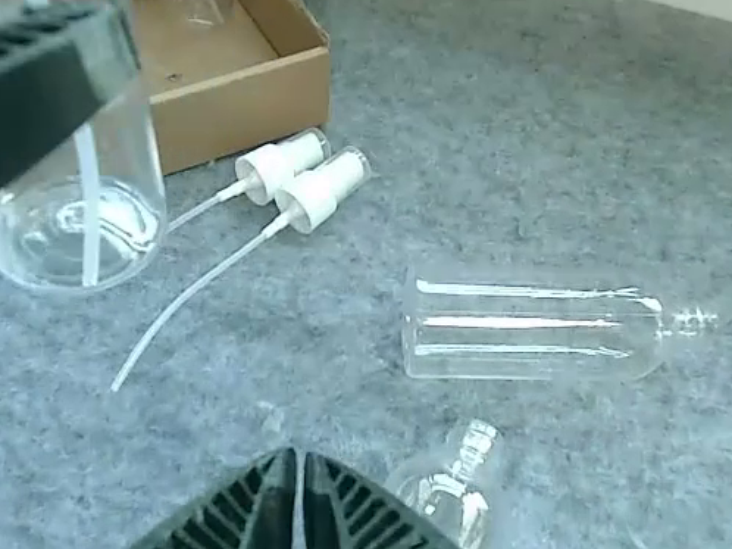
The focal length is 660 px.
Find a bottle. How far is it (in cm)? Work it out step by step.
Position in the image: (474, 324)
Opposite edges: (403, 321), (711, 327)
Size in the image = √((711 - 403)² + (327 - 321)²) = 308 px
True size ≈ 12.3 cm
Distance from the camera = focal length × true size / size in the image = 660 × 12.3 / 308 = 26.4 cm
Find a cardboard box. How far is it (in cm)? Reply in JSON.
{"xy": [243, 83], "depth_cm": 28.5}
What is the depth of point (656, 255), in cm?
28.6
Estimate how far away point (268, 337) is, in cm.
26.2
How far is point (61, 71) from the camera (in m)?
0.099
